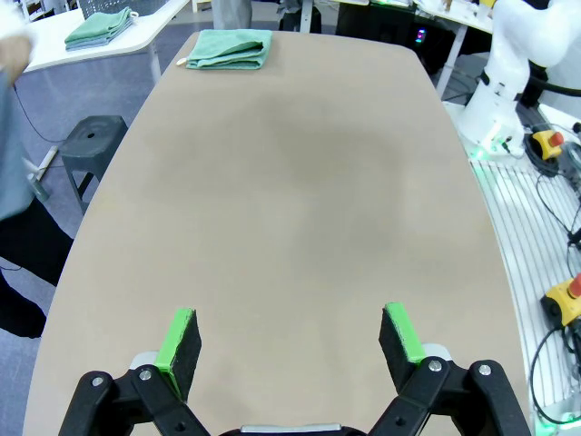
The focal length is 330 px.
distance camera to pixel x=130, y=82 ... 215.9 cm
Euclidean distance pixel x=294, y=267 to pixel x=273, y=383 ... 13.6 cm
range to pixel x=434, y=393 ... 8.1 cm
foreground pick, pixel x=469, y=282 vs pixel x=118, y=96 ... Pixel x=469, y=282
